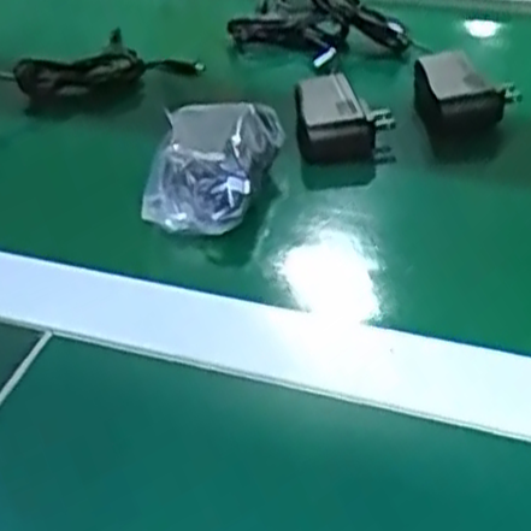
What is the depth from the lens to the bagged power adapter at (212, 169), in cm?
55.2
